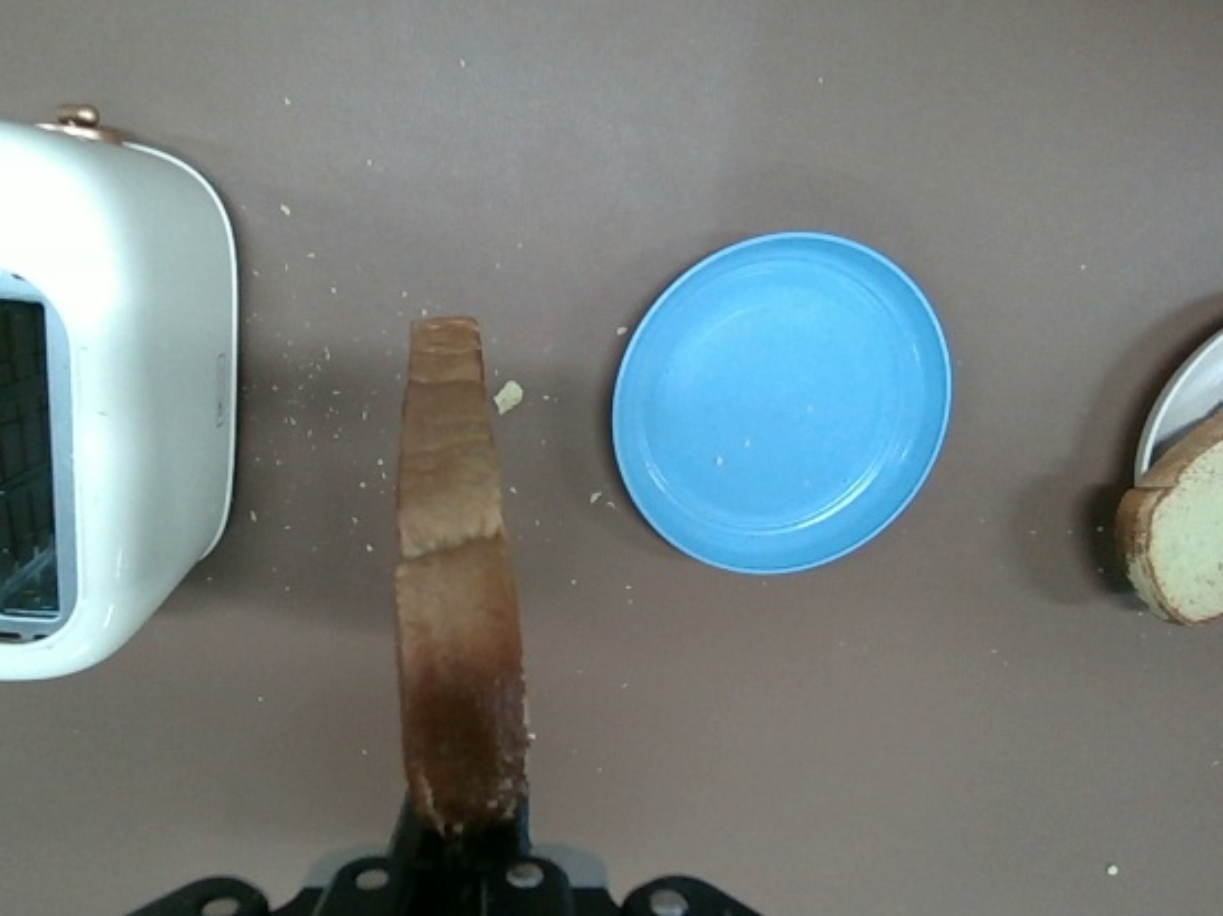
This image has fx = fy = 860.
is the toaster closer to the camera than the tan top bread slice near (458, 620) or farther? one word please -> farther
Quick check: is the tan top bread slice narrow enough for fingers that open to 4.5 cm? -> Yes
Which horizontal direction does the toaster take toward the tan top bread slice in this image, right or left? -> right
